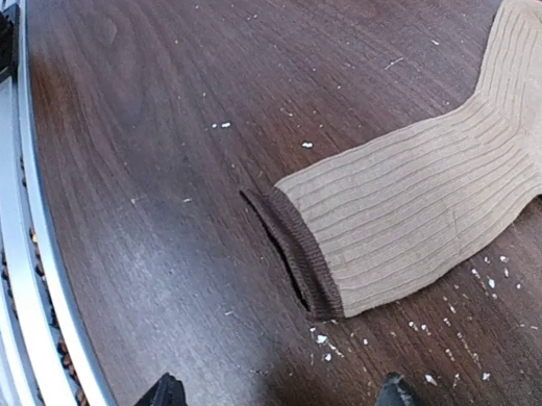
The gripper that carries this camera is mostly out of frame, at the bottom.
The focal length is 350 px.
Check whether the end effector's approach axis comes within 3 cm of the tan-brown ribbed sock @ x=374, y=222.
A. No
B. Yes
A
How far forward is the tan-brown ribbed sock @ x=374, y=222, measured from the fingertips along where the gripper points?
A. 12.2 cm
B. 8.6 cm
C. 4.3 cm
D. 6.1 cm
B
